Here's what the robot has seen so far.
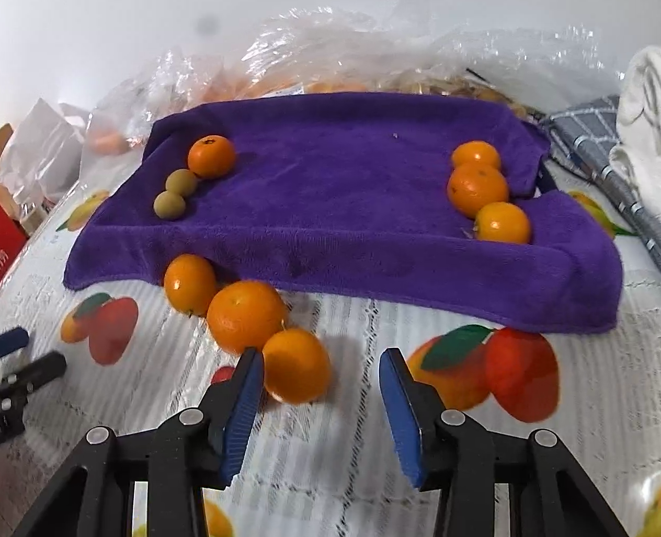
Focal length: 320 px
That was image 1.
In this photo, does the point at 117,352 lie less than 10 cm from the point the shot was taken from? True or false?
False.
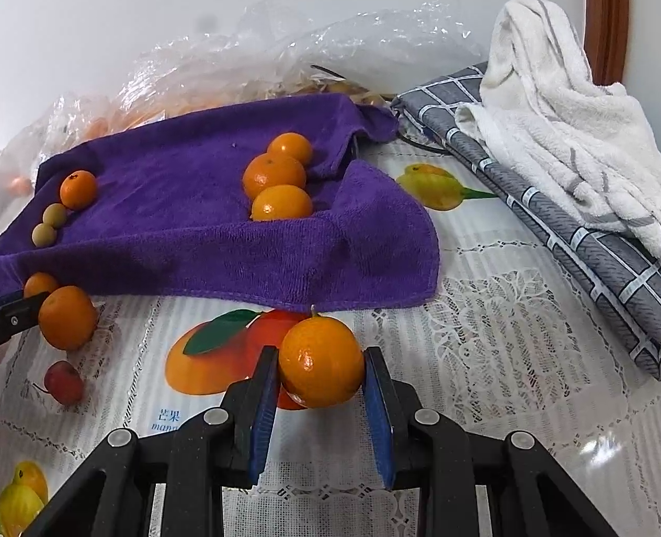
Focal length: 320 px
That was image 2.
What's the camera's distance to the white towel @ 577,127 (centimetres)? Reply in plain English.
The z-distance from the camera to the white towel @ 577,127 is 15 cm.
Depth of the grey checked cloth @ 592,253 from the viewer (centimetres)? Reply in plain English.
The range from the camera to the grey checked cloth @ 592,253 is 13 cm.
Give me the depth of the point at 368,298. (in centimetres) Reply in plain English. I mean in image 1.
The estimated depth of the point at 368,298 from the camera is 17 cm.
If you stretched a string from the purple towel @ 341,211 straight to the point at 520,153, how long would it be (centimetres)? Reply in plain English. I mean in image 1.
The purple towel @ 341,211 and the point at 520,153 sit about 15 cm from each other.
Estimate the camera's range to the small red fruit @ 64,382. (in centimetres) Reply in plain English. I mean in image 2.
Looking through the camera, the small red fruit @ 64,382 is about 11 cm away.
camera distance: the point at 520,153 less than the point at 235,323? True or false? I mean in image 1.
False.
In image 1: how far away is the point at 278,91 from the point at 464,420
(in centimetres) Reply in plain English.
The distance from the point at 464,420 to the point at 278,91 is 36 cm.
